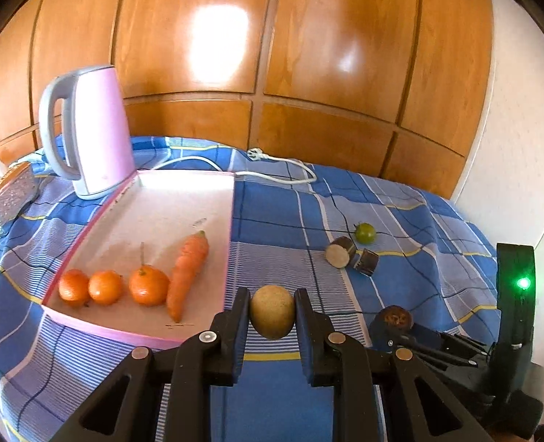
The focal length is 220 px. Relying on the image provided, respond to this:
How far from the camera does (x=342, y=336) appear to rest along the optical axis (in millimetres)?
74

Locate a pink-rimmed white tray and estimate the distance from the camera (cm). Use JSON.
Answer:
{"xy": [140, 337], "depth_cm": 13.0}

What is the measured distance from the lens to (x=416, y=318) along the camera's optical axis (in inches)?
8.07

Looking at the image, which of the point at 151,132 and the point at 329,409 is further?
the point at 151,132

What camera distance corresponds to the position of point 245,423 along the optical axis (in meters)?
0.11

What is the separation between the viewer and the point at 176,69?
0.40 metres

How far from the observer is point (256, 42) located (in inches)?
15.04

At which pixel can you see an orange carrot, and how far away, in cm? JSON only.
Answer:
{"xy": [187, 273], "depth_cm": 19.7}

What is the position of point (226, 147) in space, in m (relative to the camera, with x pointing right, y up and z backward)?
(-0.106, 0.175, -0.503)

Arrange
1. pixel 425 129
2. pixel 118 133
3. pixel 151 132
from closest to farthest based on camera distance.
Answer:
pixel 118 133 < pixel 151 132 < pixel 425 129

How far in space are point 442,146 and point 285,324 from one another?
30.33 inches

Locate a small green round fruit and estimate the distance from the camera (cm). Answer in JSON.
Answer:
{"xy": [365, 233], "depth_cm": 31.5}

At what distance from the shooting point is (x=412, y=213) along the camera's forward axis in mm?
439

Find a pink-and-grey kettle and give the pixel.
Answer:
(90, 127)

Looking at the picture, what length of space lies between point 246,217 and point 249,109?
0.30 metres

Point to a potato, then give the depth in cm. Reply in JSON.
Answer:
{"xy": [272, 312], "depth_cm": 9.9}

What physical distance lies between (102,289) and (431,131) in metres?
0.81

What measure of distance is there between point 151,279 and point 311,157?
1.612 feet

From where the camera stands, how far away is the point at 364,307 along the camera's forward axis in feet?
0.73

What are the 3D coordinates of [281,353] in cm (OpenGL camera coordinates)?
(0.8, -11.3, -16.8)

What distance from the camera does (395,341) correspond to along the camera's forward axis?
0.447ft

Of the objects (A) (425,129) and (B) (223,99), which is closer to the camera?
(B) (223,99)
